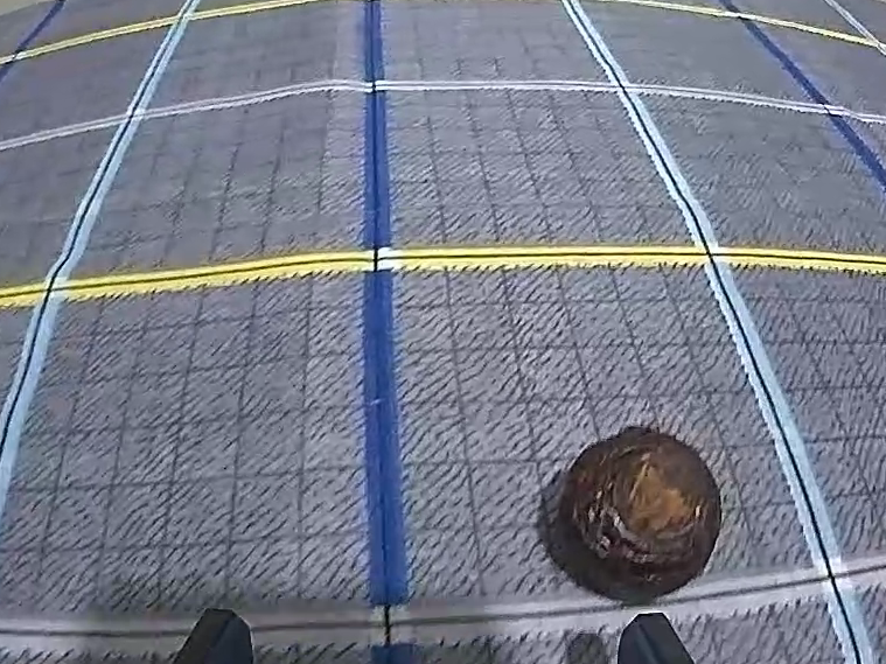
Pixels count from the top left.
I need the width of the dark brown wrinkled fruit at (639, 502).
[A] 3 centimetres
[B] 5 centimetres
A

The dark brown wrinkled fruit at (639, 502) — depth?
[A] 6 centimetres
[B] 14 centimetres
B

